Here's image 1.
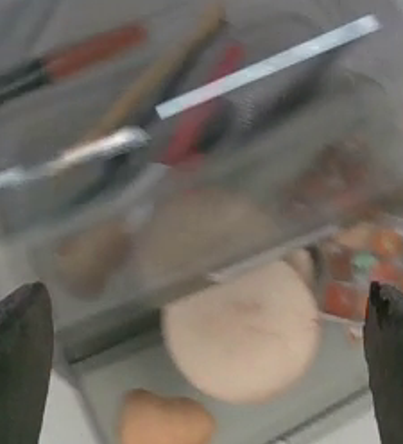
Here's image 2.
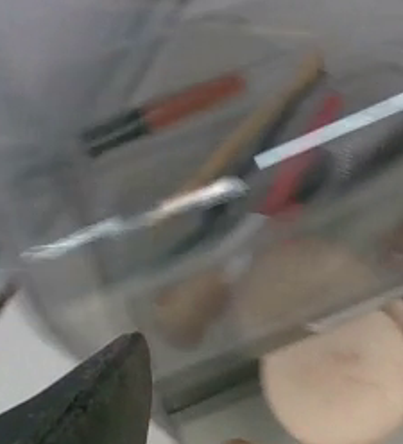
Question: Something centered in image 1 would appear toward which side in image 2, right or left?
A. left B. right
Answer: B

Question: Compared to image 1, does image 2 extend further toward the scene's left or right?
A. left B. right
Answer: A

